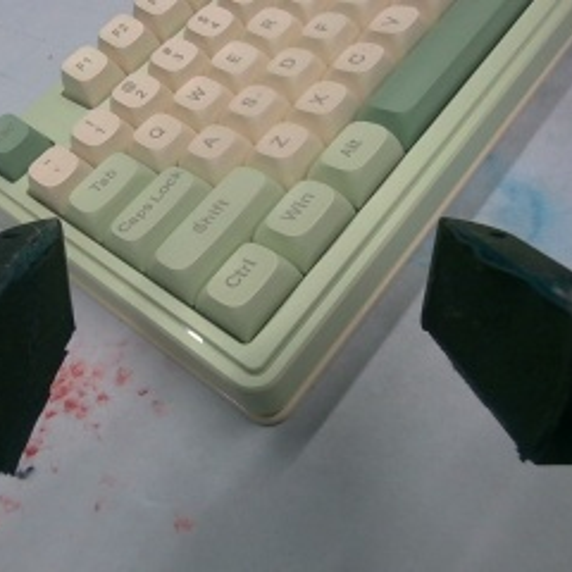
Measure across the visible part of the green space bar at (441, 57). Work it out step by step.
Real size ~ 1.7 cm
Opposite edges: (422, 42), (466, 78)
Size in pixels = sqrt((466 - 422)**2 + (78 - 42)**2) = 57 px
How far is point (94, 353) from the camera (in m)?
0.162
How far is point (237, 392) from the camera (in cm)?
12.3
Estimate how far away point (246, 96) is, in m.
0.159
